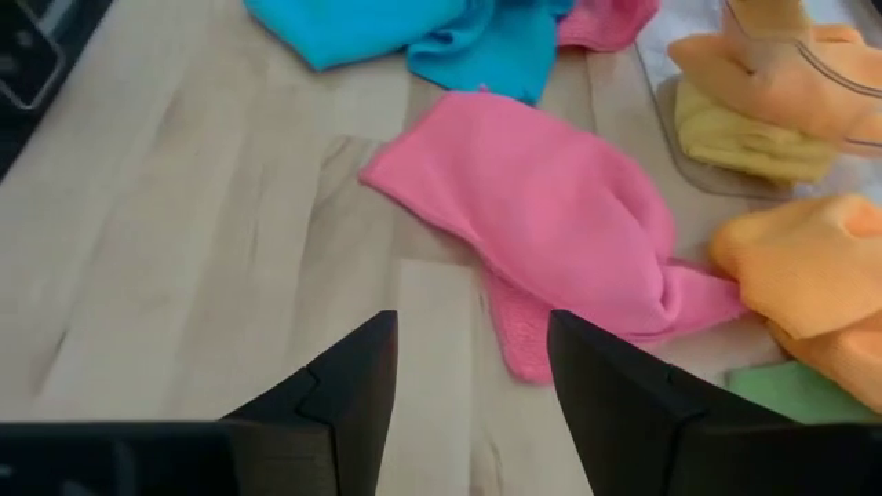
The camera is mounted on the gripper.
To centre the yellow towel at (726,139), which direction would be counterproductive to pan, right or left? left
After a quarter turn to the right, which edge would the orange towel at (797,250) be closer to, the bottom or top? bottom
